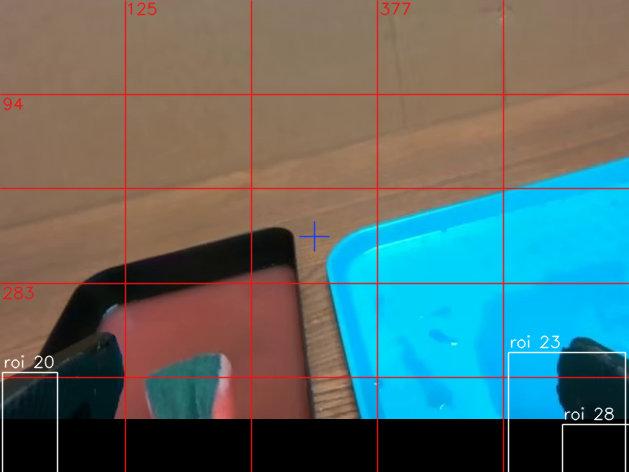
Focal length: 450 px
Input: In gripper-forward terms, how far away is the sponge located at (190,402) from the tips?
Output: Roughly 116 mm ahead of the tips.
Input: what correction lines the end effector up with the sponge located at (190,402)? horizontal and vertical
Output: 90 mm left and 156 mm down should do it.
